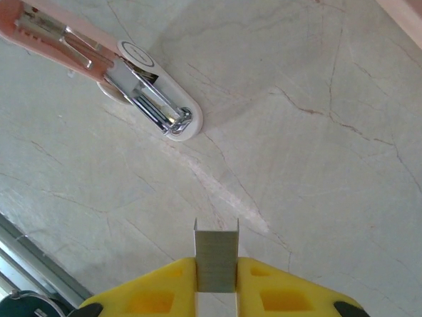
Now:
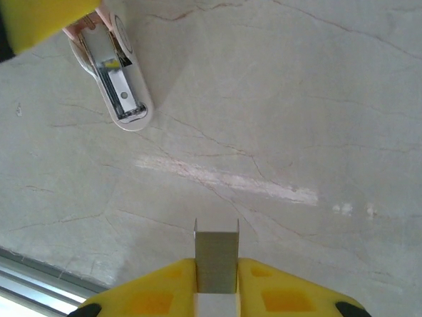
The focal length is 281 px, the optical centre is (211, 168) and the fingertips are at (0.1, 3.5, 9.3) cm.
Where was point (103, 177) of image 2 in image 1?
[129, 185]
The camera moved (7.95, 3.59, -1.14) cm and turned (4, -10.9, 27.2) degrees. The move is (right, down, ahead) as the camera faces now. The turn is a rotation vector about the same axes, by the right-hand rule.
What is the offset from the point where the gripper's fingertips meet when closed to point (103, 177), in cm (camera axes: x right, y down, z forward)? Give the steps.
Match in image 1: (129, 185)
Lens distortion: small
Without the rotation = (129, 185) rotated by (-4, 10.9, -27.2) degrees = (203, 226)
Parallax in x = 203 − 103 = 100 px
Pixels from centre = 203 − 211 = -8 px
Depth = (focal length × move right − pixels from centre × move ahead) / parallax = (281 × 7.95 − (-8) × (-1.14)) / 100 = (2233.95 − 9.12) / 100 = 2224.83 / 100 = 22.2 cm
Right of the camera = (x − centre x) × depth / focal length = (103 − 211) × 22.2 / 281 = -8.5 cm
Down from the camera = (y − centre y) × depth / focal length = (177 − 168) × 22.2 / 281 = 0.7 cm
Offset = (right, down, depth) − fingertips = (-8.5, 0.7, 22.2) − (0.1, 3.5, 9.3) = (-8.6, -2.8, 12.9) cm
Would the fingertips close on that exact spot? no
